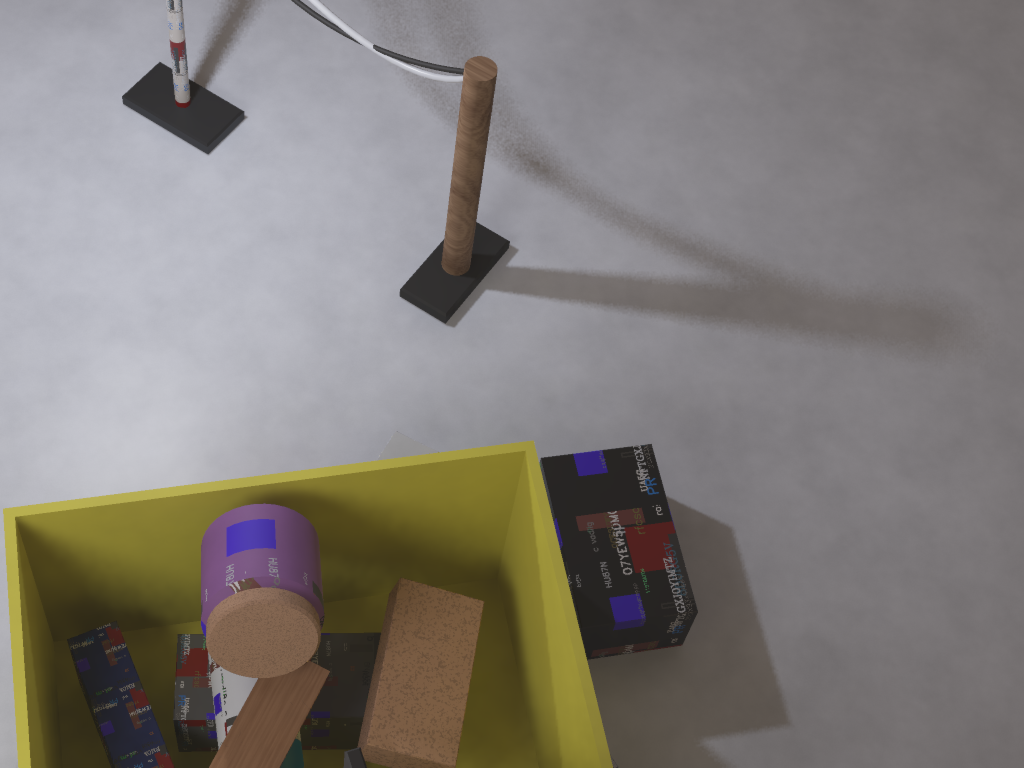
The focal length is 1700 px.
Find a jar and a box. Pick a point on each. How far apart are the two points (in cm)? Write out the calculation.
Jar: pixel (261, 590), depth ≈ 113.5 cm
Box: pixel (421, 677), depth ≈ 126.6 cm
Gap in the image plane ≈ 12.8 cm
Depth gap = 126.6 - 113.5 = 13.1 cm
Total distance = √(gap in the image plane² + depth gap²) = √(12.8² + 13.1²) = 18.3 cm
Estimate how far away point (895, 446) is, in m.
1.551
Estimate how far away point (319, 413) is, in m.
1.507
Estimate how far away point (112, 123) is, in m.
1.655
